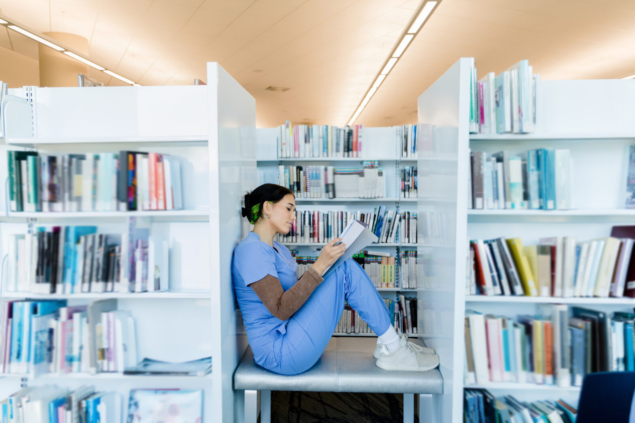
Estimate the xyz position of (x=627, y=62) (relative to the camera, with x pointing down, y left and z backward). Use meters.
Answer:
(-2.18, -4.53, -5.24)

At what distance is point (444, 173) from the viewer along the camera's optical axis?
1615 mm

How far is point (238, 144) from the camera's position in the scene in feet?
5.90

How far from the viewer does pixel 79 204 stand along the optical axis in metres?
1.57

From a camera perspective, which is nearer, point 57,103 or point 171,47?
point 57,103

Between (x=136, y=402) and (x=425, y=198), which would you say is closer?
(x=136, y=402)

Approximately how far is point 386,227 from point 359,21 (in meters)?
2.47

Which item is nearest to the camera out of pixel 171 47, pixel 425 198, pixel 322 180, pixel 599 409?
pixel 599 409

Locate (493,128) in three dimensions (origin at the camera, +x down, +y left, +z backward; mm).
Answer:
(-345, -733, -1499)

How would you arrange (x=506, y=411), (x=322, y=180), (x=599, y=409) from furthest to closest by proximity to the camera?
(x=322, y=180), (x=506, y=411), (x=599, y=409)

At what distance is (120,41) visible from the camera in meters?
4.60

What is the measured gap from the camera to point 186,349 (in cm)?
166

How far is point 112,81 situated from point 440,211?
6.39m

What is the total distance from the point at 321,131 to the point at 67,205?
2.14 meters

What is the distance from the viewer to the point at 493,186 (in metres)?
1.52

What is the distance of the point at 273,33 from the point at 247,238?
348 cm

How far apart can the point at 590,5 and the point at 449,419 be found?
14.4 feet

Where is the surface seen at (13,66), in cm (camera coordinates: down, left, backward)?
(-212, 443, -525)

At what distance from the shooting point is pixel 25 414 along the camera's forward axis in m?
1.59

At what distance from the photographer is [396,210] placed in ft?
11.1

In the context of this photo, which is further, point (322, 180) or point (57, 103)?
point (322, 180)

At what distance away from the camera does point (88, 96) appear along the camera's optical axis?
166 centimetres

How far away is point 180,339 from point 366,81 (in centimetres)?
569
